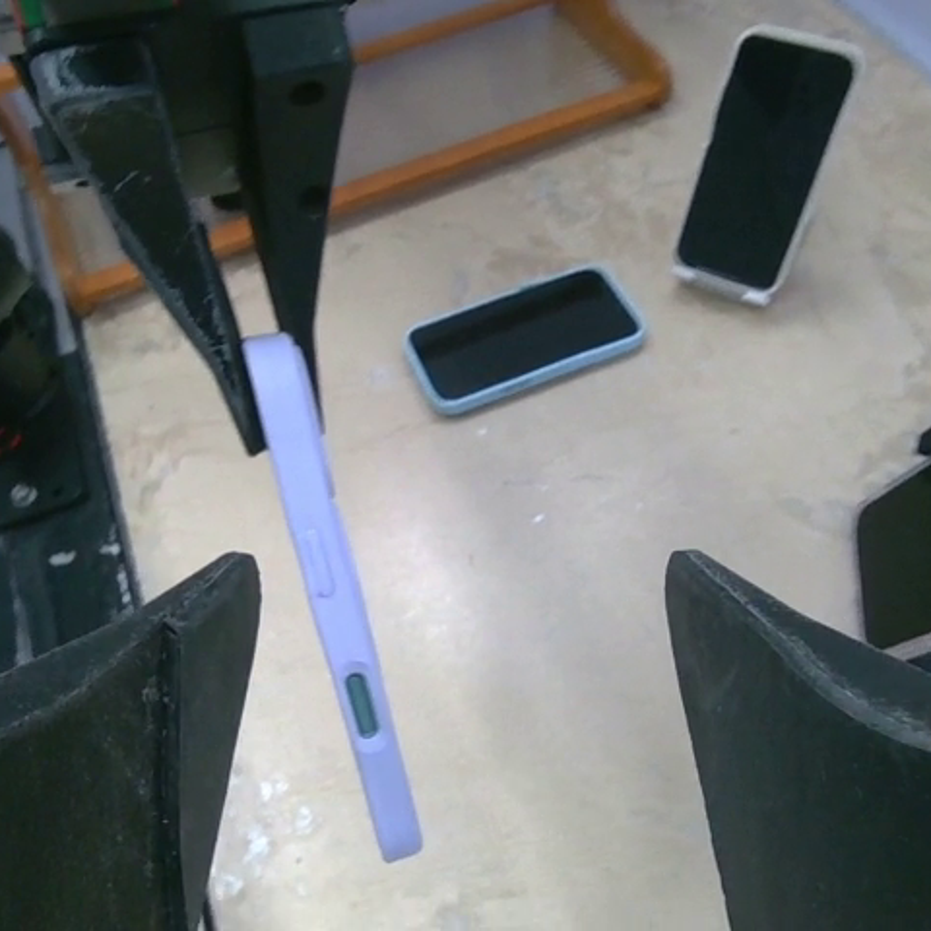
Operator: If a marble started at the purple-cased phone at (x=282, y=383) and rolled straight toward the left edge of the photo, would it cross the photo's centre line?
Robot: no
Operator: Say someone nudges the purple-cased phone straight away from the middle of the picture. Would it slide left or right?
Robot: left
